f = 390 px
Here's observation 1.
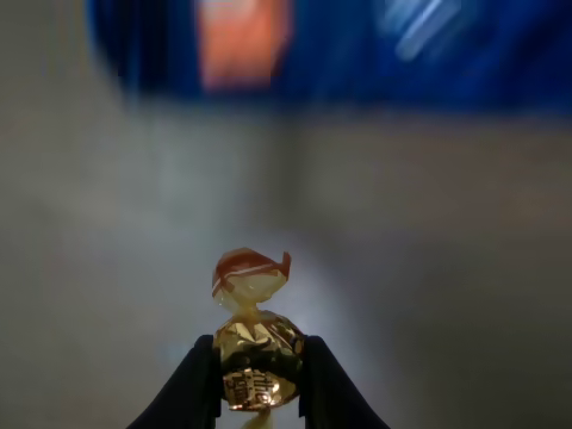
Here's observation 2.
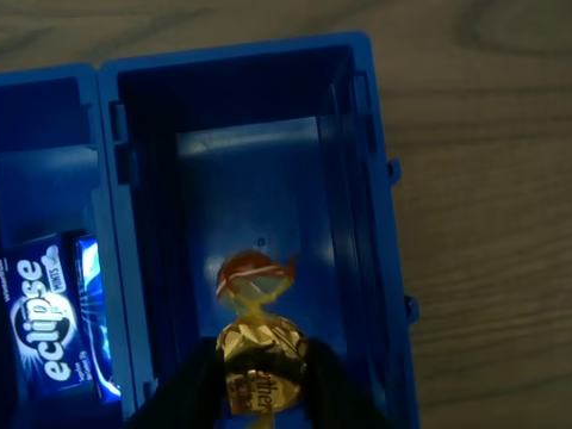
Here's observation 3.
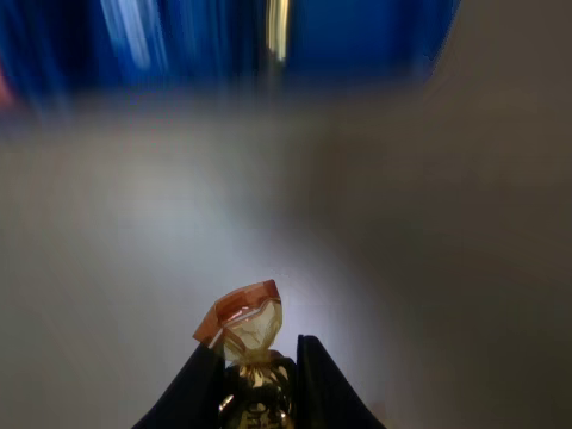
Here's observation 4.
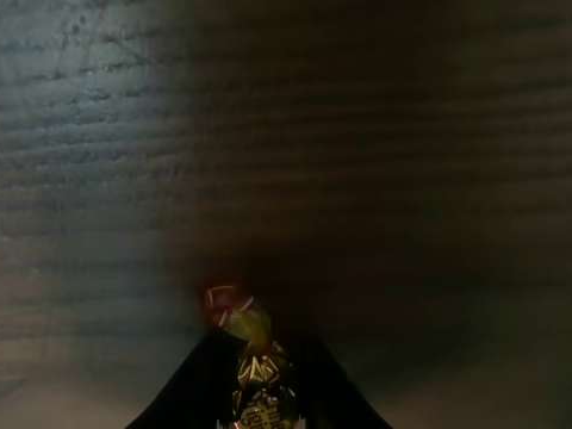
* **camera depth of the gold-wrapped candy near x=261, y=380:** 84 millimetres.
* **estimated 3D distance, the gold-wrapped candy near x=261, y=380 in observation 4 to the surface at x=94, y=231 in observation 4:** 48 millimetres.
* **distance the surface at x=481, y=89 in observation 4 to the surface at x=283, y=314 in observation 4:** 63 millimetres.
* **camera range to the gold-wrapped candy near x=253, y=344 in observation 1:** 81 millimetres.
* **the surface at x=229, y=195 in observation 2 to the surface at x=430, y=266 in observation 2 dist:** 122 millimetres.
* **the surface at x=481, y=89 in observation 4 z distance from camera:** 77 millimetres.
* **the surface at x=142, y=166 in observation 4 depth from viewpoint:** 75 millimetres.
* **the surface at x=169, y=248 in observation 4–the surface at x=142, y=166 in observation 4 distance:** 19 millimetres.
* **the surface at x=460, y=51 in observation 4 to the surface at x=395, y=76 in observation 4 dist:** 13 millimetres.
